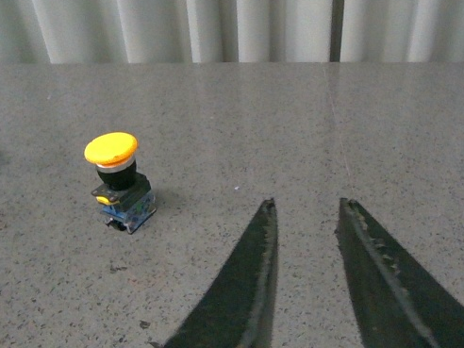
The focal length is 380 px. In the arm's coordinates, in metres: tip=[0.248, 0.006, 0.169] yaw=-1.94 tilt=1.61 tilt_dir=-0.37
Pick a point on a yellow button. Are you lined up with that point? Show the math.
Yellow button: at (118, 179)
Where the gripper would land, going straight down: below the picture
Gap right in the picture ≈ -0.125 m
Gap up in the picture ≈ 0.161 m
Picture right, in the arm's axes = (cos(yaw), sin(yaw)) = (cos(-1.94), sin(-1.94)) = (-0.361, -0.933)
Picture up, in the arm's axes = (-sin(yaw), cos(yaw)) = (0.933, -0.361)
Move = gap right · picture right + gap up · picture up = -0.125 · (-0.361, -0.933) + 0.161 · (0.933, -0.361) = (0.195, 0.059) m
New position = tip + move = (0.248, 0.006) + (0.195, 0.059) = (0.443, 0.065) m
Length of the move = √(0.195² + 0.059²) = 0.204 m
Lined up (within 0.02 m)? 0.204 ≥ 0.02, so no
